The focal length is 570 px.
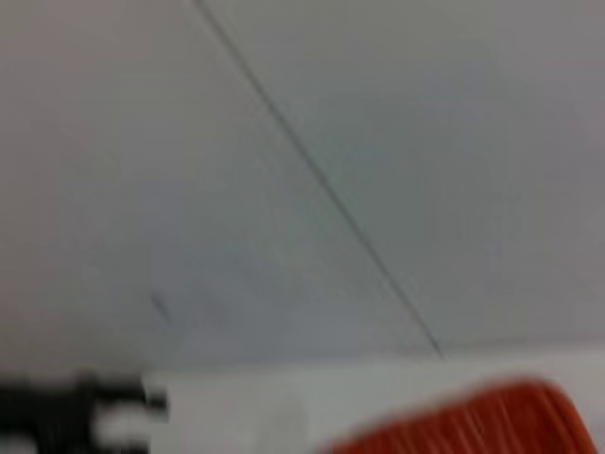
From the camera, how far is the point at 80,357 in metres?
0.91

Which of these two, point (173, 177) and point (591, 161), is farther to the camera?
point (173, 177)

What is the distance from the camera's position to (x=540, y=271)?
1.582 feet

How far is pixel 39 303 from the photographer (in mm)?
865

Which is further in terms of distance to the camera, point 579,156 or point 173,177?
point 173,177

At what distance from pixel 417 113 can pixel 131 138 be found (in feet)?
1.00

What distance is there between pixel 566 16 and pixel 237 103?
10.83 inches

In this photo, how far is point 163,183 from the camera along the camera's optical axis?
0.62m

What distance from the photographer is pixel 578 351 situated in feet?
1.63

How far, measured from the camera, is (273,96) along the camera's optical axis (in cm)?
50.0

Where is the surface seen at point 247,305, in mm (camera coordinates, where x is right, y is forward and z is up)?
(-73, 678, -92)

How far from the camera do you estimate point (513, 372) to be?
52.0cm

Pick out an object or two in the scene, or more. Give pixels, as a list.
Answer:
- orange basket [482, 420]

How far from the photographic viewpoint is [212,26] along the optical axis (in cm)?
48.7

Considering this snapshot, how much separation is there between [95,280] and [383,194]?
1.471 feet

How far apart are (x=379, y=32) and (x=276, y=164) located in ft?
0.54

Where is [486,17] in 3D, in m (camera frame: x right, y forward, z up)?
(0.119, 0.389, 0.142)
